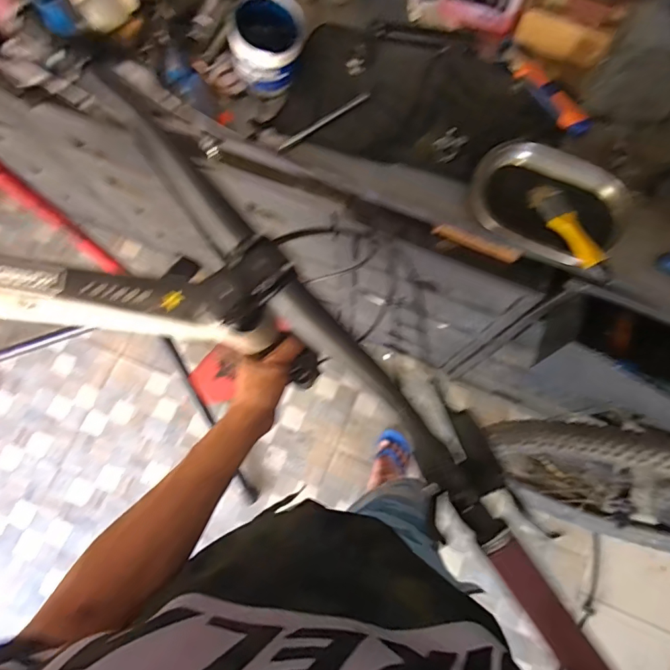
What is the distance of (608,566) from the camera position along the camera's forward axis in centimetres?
127.6

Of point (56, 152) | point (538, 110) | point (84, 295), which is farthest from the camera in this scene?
point (56, 152)

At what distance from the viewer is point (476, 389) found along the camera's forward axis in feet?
4.595

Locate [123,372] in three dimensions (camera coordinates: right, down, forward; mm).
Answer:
(-699, 125, 1472)

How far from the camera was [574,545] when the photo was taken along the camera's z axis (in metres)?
1.285

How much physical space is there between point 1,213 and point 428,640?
192.9 cm

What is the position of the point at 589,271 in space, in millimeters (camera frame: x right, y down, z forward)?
(344, -85, 604)

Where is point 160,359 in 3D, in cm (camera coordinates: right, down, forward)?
(-56.9, 8.1, 145.8)

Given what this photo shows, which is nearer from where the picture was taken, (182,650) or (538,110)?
(182,650)

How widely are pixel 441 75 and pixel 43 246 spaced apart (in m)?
1.452

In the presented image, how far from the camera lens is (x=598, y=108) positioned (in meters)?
0.657

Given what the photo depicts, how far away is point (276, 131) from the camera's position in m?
0.703

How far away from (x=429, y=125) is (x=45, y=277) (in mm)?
563

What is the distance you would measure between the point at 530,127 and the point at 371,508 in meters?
0.645

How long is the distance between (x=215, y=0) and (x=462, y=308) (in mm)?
709

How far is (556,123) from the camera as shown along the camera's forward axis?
2.200 ft

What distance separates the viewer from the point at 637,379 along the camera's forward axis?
0.711 metres

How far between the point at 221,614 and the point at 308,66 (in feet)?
2.474

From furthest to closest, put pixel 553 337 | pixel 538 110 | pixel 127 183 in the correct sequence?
1. pixel 127 183
2. pixel 553 337
3. pixel 538 110

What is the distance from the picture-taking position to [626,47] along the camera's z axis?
569mm

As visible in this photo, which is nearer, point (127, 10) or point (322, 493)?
point (127, 10)

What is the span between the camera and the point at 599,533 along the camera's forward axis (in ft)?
4.140
